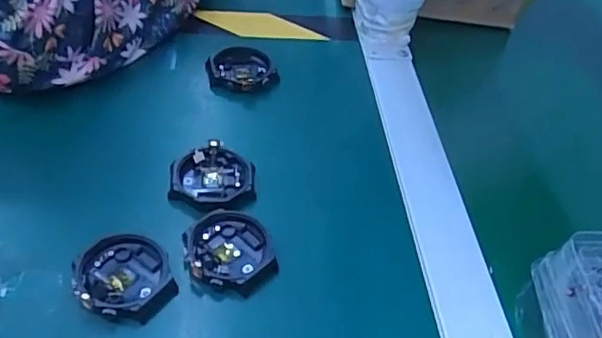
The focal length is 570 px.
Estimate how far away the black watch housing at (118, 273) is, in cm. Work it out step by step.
Endpoints: (71, 284), (177, 284)
Actual span ≈ 5.8 cm
Span in pixels = 177 − 71 = 106 px
Distance from the camera = focal length × actual span / span in pixels = 570 × 5.8 / 106 = 31.2 cm
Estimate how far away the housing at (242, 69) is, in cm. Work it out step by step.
Endpoints: (205, 69), (276, 69)
Actual span ≈ 5.8 cm
Span in pixels = 276 − 205 = 71 px
Distance from the camera = focal length × actual span / span in pixels = 570 × 5.8 / 71 = 46.6 cm
